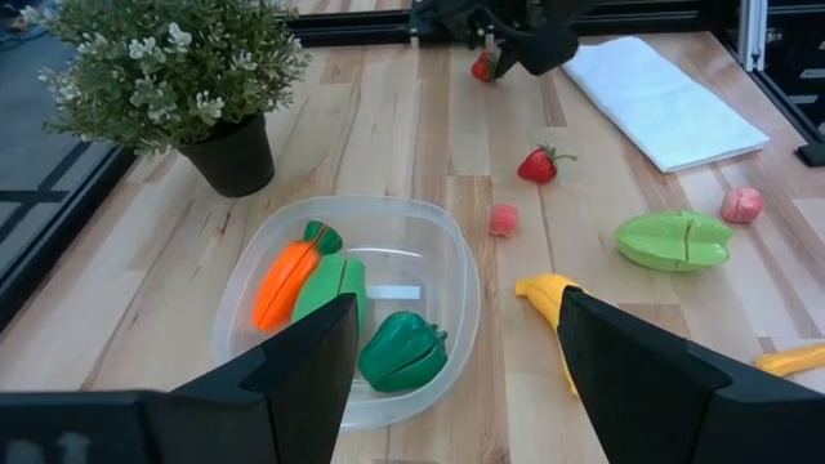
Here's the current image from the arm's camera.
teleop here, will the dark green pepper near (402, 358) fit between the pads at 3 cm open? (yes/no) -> No.
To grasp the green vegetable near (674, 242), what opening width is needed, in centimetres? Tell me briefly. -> For the green vegetable near (674, 242), the width is 4.4 cm.
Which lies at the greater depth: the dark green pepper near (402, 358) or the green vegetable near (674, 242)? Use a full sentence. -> For the dark green pepper near (402, 358) versus the green vegetable near (674, 242), the deeper object is the green vegetable.
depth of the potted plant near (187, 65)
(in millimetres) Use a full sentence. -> In camera coordinates, the potted plant near (187, 65) has a depth of 296 mm.
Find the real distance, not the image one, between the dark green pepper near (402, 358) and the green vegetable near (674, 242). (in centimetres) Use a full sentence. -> A straight line from the dark green pepper near (402, 358) to the green vegetable near (674, 242) would be 22.0 cm long.
